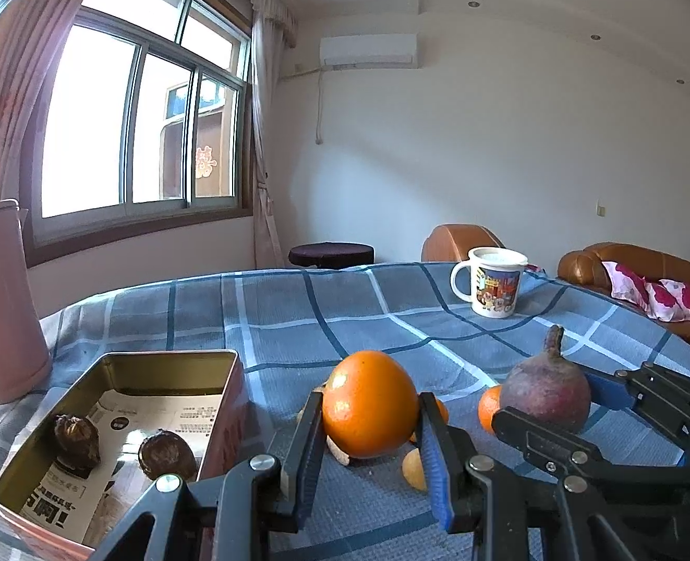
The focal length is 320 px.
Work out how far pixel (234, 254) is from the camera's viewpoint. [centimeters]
roughly 222.1 cm

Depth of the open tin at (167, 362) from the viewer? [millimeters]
roughly 251 mm

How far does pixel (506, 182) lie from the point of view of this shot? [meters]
roughly 2.284 m

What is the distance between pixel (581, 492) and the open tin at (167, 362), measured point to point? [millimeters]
roughly 298 mm

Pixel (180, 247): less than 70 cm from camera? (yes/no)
no

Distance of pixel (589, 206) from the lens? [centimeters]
roughly 214.3 cm

